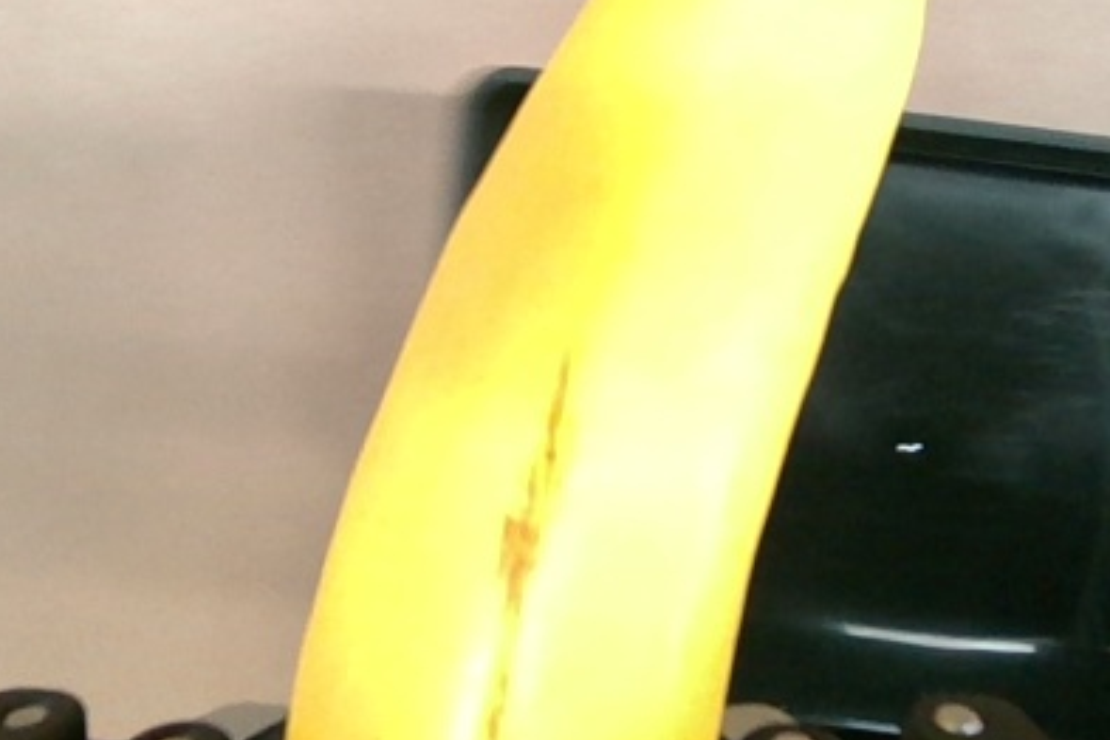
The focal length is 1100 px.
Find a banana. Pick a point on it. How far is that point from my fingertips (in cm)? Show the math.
Where the fingertips would meet: pixel (513, 688), depth ≈ 16.4 cm
Banana: pixel (512, 670), depth ≈ 9.8 cm
Forward = object depth − fingertip depth = 9.8 − 16.4 = -6.6 cm
Right of the fingertips ≈ 0.4 cm
Down from the fingertips ≈ -2.7 cm
Straight-line distance = √(forward² + right² + down²) = √((-6.6)² + 0.4² + (-2.7)²) = 7.1 cm
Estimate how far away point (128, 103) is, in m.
0.39
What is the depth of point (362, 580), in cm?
10.6
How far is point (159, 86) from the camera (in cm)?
39.0
